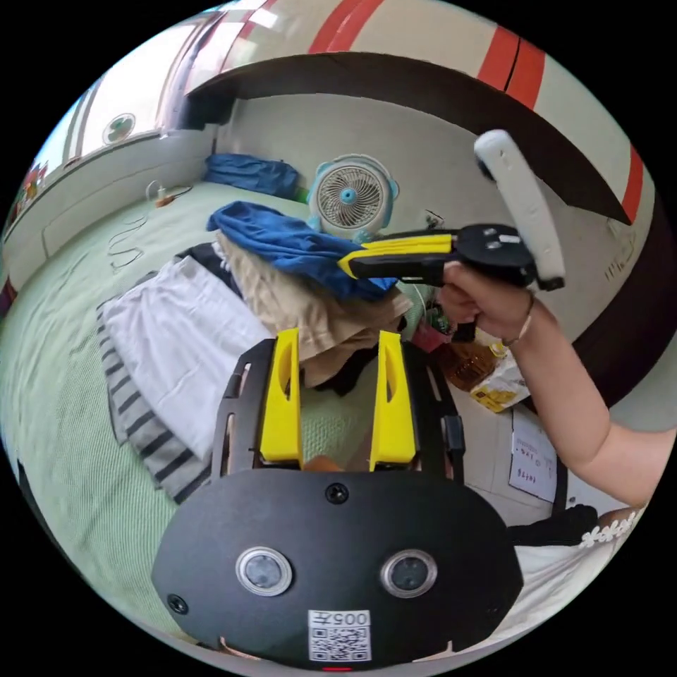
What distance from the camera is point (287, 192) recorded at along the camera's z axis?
1058mm

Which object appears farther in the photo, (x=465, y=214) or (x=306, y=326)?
(x=465, y=214)

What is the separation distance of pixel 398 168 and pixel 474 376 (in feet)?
4.570

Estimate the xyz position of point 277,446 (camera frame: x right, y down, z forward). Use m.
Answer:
(-0.023, 0.037, 0.064)

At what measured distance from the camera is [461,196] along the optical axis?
81.3cm

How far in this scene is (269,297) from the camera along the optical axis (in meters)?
0.322

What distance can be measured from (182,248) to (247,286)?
19.03 inches

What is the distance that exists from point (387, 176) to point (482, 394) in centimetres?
145.4

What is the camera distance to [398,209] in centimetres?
102.7

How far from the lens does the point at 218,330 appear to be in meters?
0.332

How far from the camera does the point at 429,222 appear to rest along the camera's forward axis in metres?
1.001

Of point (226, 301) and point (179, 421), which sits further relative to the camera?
point (226, 301)

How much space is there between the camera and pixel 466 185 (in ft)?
2.456

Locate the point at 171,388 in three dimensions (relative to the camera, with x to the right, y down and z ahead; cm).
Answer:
(-29.9, 7.8, 26.6)

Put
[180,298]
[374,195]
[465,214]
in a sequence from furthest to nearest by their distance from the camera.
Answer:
[465,214] → [374,195] → [180,298]

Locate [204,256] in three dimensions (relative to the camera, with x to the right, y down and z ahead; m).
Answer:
(-0.337, -0.217, 0.393)

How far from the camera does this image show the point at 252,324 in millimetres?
334

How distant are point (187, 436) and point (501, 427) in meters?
1.834

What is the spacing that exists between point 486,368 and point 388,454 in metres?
1.380

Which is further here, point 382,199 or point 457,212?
point 457,212

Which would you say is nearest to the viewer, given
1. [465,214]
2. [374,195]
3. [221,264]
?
[221,264]

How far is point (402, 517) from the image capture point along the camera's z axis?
40 mm

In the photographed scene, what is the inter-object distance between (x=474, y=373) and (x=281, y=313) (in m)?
1.334
